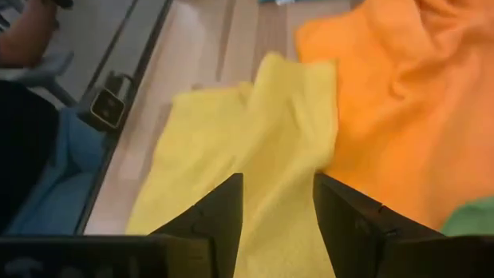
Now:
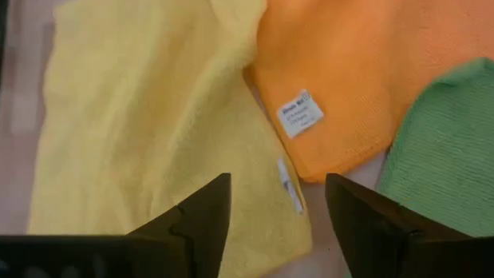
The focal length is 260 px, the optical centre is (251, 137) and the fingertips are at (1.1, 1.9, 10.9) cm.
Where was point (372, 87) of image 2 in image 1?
[414, 196]
